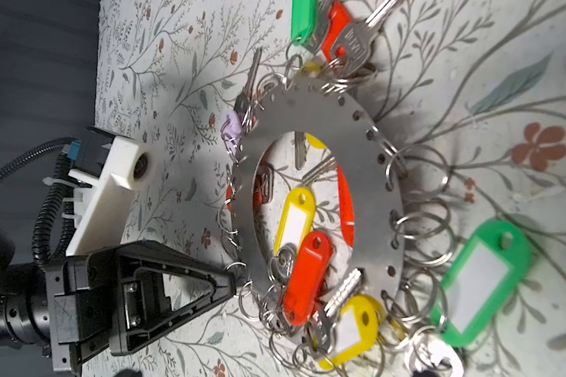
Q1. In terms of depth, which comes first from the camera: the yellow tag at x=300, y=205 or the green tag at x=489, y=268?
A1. The green tag

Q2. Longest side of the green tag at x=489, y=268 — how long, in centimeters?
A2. 4.9 cm

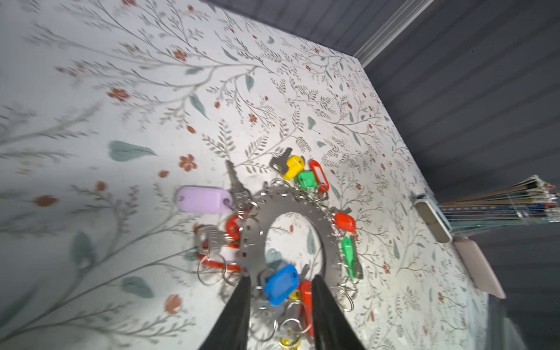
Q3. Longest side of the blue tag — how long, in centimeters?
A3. 3.9 cm

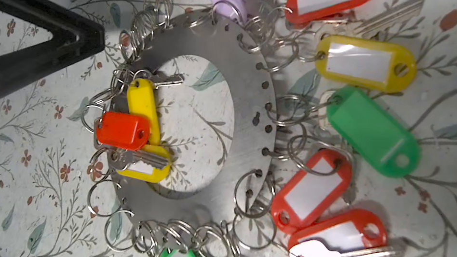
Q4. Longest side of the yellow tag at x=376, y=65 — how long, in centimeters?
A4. 4.8 cm

